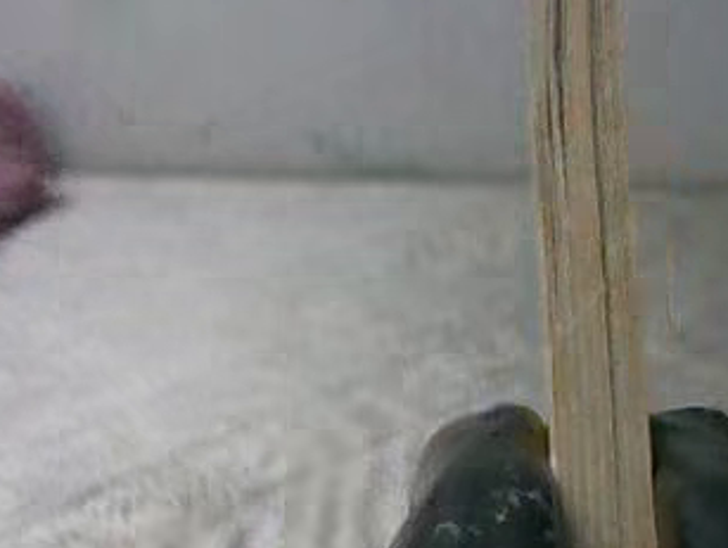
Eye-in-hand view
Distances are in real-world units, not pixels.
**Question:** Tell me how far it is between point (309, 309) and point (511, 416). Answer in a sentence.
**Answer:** A straight line from point (309, 309) to point (511, 416) would be 998mm long.

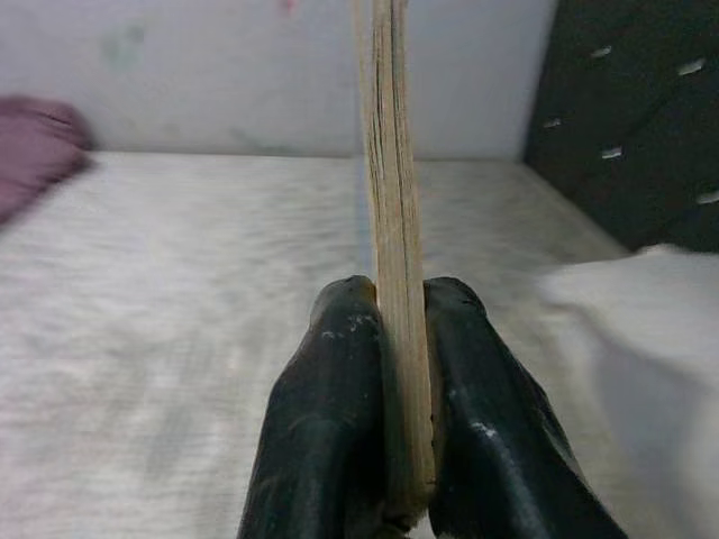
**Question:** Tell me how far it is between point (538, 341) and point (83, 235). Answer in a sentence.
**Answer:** A straight line from point (538, 341) to point (83, 235) would be 842mm long.

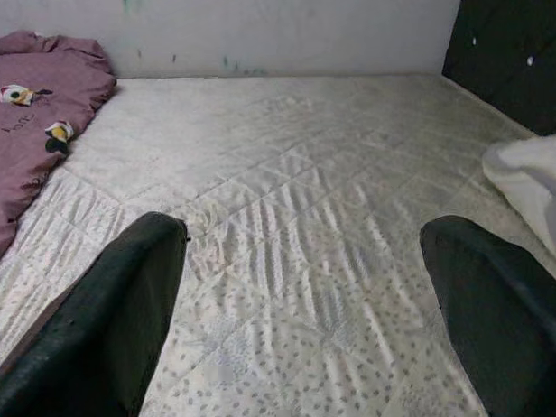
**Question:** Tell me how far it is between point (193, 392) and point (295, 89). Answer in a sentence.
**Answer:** A straight line from point (193, 392) to point (295, 89) would be 1051mm long.

